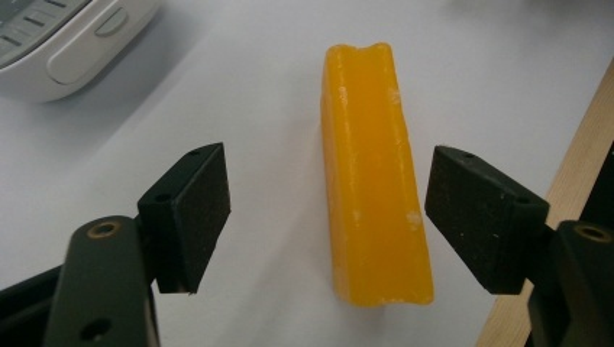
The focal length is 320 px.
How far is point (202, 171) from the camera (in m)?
0.09
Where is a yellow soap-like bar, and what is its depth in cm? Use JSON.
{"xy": [375, 180], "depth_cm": 12.0}
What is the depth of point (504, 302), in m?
0.17
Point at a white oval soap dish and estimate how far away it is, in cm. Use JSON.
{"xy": [64, 32], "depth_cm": 15.1}
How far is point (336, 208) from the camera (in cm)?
13.3
